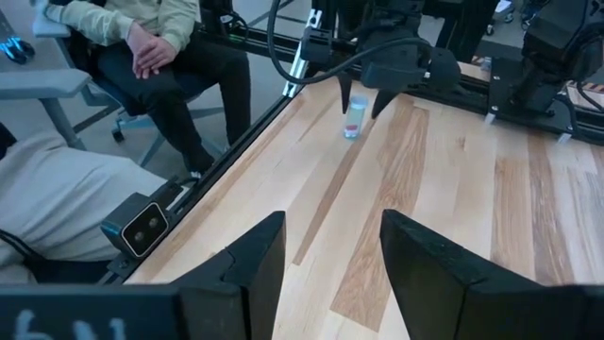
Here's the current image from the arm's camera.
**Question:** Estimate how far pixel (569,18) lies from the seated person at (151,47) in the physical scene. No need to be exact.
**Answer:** Approximately 86 cm

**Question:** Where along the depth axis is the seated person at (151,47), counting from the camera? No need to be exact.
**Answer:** Approximately 80 cm

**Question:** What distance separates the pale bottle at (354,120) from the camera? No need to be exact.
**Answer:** Approximately 43 cm

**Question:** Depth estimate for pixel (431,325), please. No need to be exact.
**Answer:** Approximately 7 cm

